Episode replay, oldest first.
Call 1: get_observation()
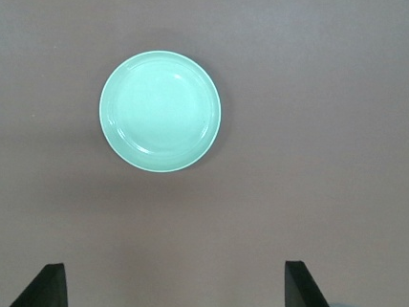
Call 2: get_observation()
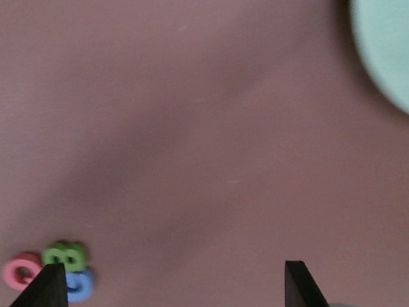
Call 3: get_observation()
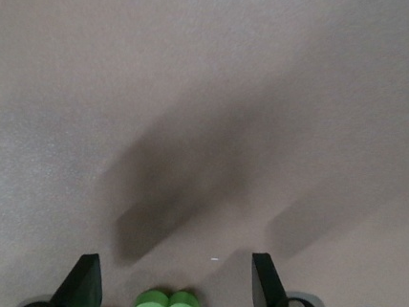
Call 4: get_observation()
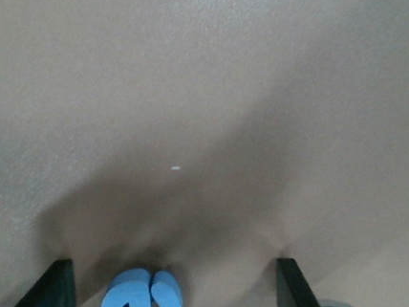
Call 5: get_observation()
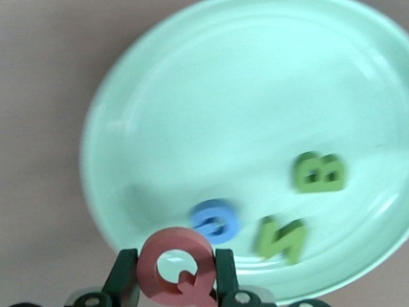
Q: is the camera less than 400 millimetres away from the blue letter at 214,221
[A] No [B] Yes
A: [B] Yes
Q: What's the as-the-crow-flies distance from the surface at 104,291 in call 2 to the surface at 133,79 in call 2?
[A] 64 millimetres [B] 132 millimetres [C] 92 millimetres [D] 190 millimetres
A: [D] 190 millimetres
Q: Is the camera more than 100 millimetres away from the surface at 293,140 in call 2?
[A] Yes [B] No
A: [A] Yes
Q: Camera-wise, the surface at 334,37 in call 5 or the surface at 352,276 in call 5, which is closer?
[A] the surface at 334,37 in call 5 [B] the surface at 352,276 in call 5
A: [A] the surface at 334,37 in call 5
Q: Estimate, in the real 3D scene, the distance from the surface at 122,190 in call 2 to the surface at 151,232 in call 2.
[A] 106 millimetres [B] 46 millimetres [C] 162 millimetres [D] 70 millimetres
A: [B] 46 millimetres
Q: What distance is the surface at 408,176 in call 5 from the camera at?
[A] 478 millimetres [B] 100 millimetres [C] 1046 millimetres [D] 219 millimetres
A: [D] 219 millimetres
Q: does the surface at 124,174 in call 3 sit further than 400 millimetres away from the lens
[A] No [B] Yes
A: [A] No
